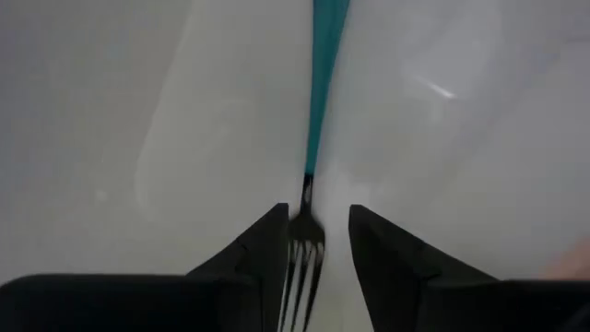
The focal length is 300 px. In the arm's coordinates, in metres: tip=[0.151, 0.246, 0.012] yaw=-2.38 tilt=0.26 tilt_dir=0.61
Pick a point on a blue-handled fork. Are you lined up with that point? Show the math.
Blue-handled fork: at (321, 101)
Going straight down, the gripper lands at: (334, 194)
Error right in the picture ≈ -0.007 m
Error up in the picture ≈ 0.040 m
Picture right, in the arm's axes = (cos(yaw), sin(yaw)) = (cos(-2.38), sin(-2.38)) = (-0.724, -0.690)
Picture up, in the arm's axes = (-sin(yaw), cos(yaw)) = (0.690, -0.724)
Move = error right × picture right + error up × picture up = -0.007 × (-0.724, -0.690) + 0.040 × (0.690, -0.724) = (0.033, -0.024) m
Goal = tip + move = (0.151, 0.246) + (0.033, -0.024) = (0.184, 0.222) m
Distance to move = √(0.033² + (-0.024)²) = 0.041 m
Lined up (within 0.02 m)? 0.041 ≥ 0.02, so no
